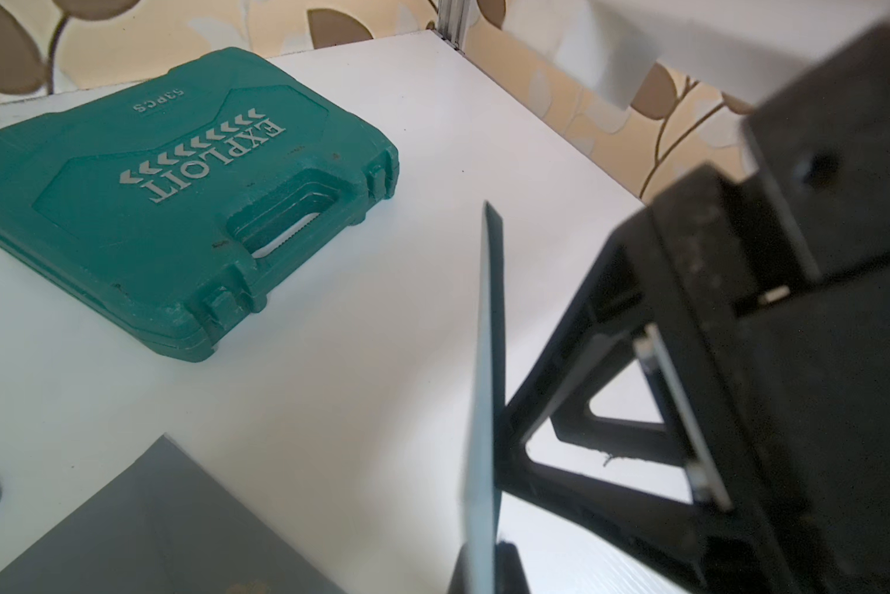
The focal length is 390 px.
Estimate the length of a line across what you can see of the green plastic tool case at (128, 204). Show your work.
Physical size ≈ 24.1 cm
Opposite edges: (46, 277), (281, 71)
Size in pixels = √((281 − 46)² + (277 − 71)²) = 313 px
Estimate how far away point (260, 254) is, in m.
0.316
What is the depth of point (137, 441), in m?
0.236
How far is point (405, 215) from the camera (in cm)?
38.7
